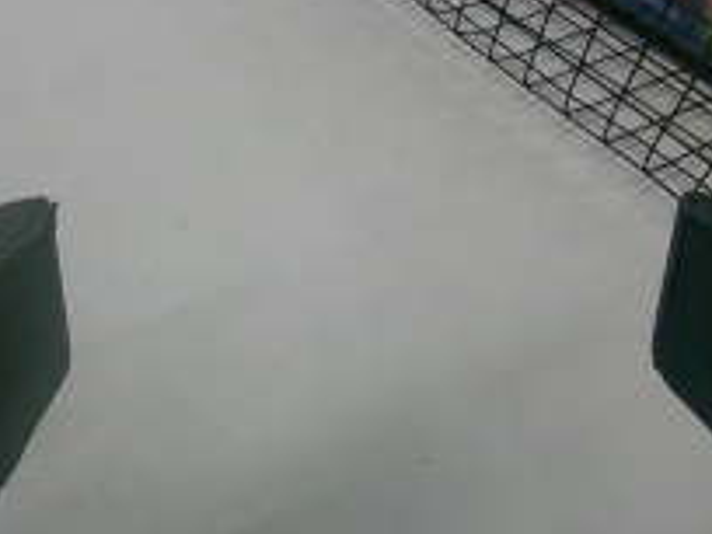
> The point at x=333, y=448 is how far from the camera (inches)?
About 5.4 inches.
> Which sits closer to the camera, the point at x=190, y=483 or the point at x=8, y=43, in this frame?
The point at x=190, y=483.
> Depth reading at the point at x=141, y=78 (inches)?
About 8.0 inches.
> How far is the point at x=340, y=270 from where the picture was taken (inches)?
About 6.5 inches.
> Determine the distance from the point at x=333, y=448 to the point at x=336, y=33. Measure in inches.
About 5.3 inches.
